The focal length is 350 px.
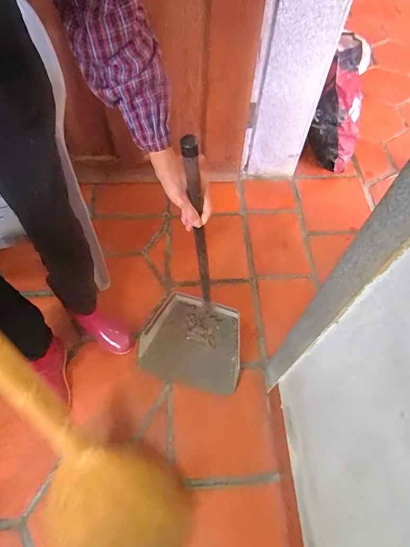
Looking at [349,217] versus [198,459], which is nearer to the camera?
[198,459]

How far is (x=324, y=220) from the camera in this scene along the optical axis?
1356 millimetres

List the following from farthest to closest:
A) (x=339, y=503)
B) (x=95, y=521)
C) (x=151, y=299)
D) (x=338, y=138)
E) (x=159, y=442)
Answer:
(x=338, y=138), (x=151, y=299), (x=159, y=442), (x=95, y=521), (x=339, y=503)

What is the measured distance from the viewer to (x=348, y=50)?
974 millimetres

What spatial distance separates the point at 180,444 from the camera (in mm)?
938

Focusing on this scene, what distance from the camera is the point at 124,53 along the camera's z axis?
1.336 ft

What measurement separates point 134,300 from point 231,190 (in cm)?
49.5

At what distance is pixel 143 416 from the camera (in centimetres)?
86.1

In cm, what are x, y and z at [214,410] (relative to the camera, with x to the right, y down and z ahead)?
(2.7, 37.8, 95.5)

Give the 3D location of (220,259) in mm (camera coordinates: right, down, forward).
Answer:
(48, -45, 1110)

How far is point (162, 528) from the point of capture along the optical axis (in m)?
0.694

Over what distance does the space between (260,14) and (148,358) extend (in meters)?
0.883

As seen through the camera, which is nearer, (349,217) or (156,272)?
(156,272)

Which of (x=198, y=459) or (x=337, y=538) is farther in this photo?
(x=198, y=459)

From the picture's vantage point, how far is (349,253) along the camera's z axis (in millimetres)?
431

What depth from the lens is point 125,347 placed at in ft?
3.056

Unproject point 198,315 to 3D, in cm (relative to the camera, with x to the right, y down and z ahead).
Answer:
(-1.7, 11.9, 97.3)

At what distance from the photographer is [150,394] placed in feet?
2.931

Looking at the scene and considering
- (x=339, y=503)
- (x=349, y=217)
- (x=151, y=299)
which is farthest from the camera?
(x=349, y=217)

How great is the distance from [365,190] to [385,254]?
98.4cm

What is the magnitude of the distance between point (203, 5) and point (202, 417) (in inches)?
40.28

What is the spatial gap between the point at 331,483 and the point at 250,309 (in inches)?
20.15

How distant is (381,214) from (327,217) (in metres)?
1.045
